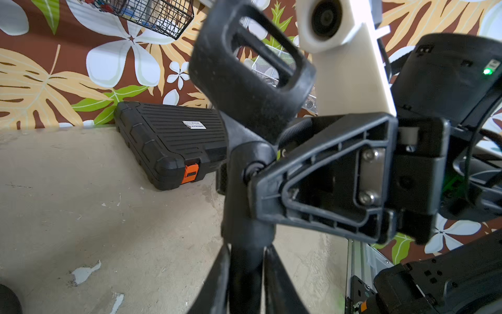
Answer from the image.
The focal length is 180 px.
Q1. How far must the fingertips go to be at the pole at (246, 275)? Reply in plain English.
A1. Distance from the fingertips to the pole at (246, 275): 18 millimeters.

